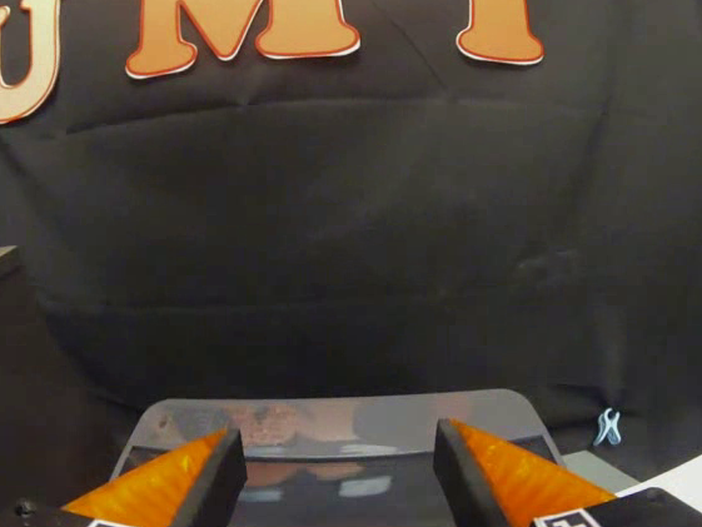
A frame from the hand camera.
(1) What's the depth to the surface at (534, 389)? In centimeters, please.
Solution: Around 93.8 centimeters.
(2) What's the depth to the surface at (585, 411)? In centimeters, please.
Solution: Around 103.2 centimeters.
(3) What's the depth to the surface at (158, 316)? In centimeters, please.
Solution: Around 73.8 centimeters.
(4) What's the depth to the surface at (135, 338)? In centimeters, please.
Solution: Around 76.3 centimeters.
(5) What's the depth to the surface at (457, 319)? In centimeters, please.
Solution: Around 79.3 centimeters.
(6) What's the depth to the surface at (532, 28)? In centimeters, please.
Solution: Around 53.3 centimeters.
